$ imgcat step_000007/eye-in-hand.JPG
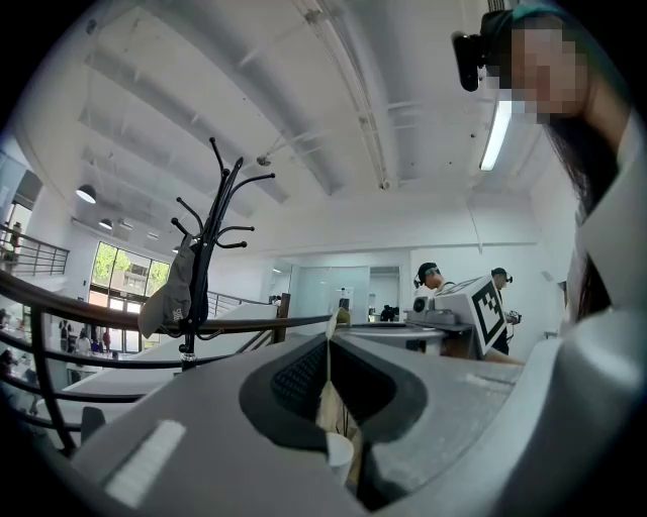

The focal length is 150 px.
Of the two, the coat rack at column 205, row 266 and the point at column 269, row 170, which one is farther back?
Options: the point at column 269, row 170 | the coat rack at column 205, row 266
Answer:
the point at column 269, row 170
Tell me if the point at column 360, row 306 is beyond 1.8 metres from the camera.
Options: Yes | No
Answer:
Yes
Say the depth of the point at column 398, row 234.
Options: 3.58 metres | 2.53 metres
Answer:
2.53 metres
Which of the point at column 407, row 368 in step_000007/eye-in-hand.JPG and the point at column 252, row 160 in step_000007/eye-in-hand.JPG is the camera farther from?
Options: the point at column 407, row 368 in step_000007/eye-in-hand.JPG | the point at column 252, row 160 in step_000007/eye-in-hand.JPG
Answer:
the point at column 252, row 160 in step_000007/eye-in-hand.JPG
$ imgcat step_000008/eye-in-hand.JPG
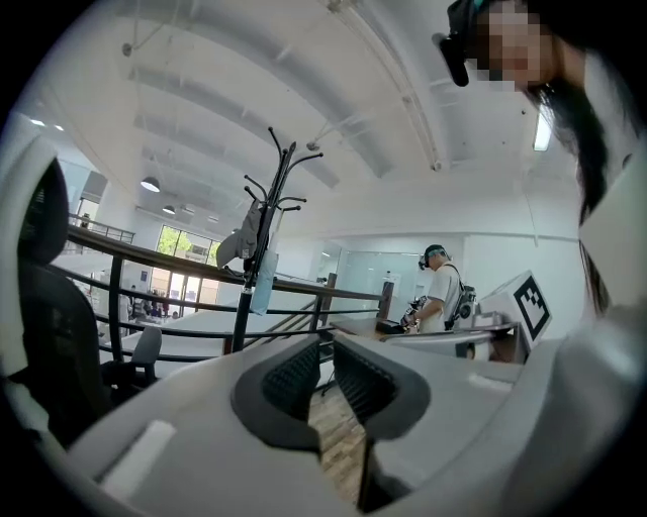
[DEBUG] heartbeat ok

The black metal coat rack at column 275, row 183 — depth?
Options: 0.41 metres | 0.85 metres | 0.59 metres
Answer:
0.59 metres
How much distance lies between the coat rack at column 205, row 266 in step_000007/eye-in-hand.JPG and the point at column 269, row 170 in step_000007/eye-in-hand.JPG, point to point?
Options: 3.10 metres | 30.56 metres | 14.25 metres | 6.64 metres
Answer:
3.10 metres
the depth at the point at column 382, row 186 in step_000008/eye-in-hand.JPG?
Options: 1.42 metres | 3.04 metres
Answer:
3.04 metres
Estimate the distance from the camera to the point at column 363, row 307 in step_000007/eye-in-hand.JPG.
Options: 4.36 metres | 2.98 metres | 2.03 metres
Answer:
4.36 metres
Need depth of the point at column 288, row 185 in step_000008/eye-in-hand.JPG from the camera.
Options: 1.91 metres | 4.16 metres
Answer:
4.16 metres
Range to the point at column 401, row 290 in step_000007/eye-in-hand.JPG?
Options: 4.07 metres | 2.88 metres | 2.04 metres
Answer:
4.07 metres
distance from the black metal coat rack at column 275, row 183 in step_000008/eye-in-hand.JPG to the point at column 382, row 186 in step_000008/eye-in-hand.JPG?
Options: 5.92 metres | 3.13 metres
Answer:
3.13 metres
